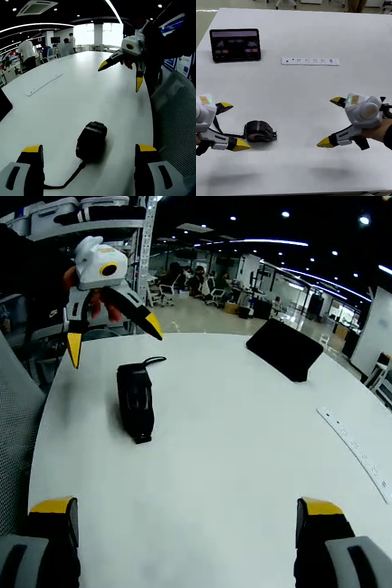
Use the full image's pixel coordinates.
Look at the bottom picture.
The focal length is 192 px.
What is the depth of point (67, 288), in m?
0.224
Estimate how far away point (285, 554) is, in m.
0.158
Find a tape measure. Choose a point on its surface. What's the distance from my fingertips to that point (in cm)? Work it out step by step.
Where the fingertips would meet: at (187, 498), depth ~ 12.5 cm
Tape measure: at (135, 401), depth ~ 24.5 cm
Ahead = object depth - fingertip depth = 24.5 - 12.5 = 12.0 cm
Right of the fingertips ~ -6.4 cm
Down from the fingertips ~ -7.4 cm
Straight-line distance = sqrt(ahead**2 + right**2 + down**2) = sqrt(12.0**2 + (-6.4)**2 + (-7.4)**2) = 15.5 cm
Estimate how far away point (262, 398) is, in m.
0.389
